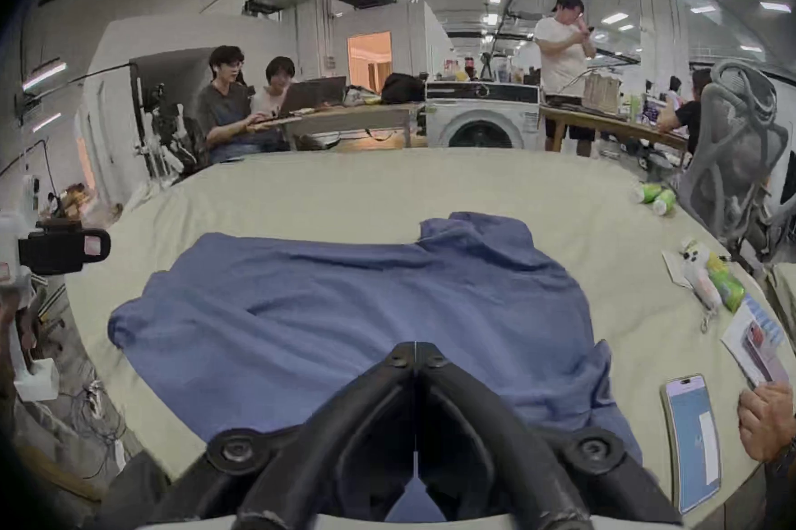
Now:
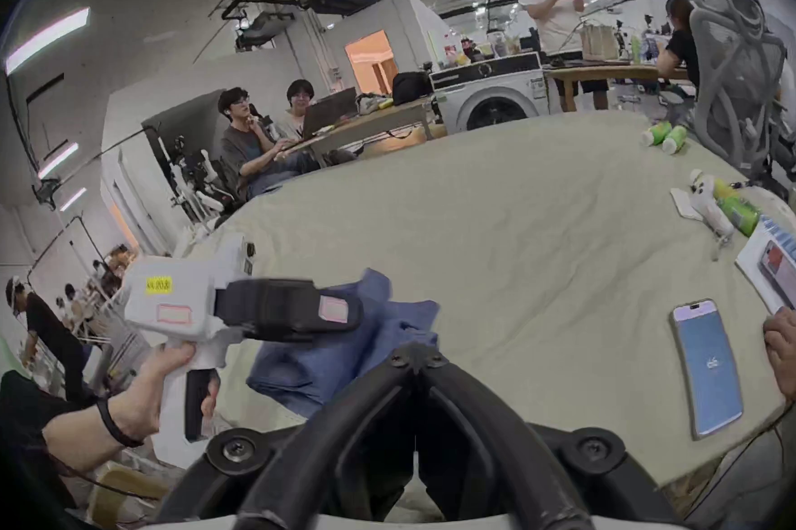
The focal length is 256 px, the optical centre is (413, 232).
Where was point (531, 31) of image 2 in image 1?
[531, 70]
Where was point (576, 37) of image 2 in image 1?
[580, 83]
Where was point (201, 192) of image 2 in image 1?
[166, 147]
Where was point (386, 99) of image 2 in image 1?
[374, 96]
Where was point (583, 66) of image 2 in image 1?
[580, 112]
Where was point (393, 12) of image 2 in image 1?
[404, 18]
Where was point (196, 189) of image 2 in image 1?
[162, 143]
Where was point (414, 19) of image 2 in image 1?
[423, 29]
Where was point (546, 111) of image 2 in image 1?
[533, 146]
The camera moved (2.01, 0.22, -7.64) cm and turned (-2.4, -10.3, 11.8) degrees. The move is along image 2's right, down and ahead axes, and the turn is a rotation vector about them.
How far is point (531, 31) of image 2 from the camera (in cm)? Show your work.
Same point in image 1: (531, 70)
Lens distortion: too large to triangulate
Depth ≈ 559.9 cm
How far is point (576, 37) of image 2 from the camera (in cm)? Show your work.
Same point in image 1: (580, 83)
Lens distortion: too large to triangulate
Depth ≈ 124.5 cm
